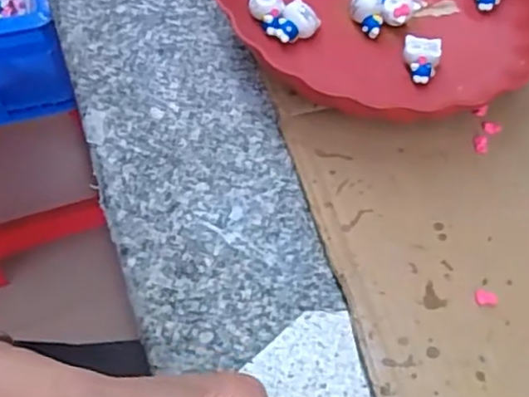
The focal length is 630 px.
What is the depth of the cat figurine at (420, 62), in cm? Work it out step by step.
Endpoints: (421, 37), (421, 85)
Real span ≈ 3.3 cm
Span in pixels = 85 - 37 = 48 px
Depth = focal length * real span / span in pixels = 630 * 3.3 / 48 = 43.3 cm
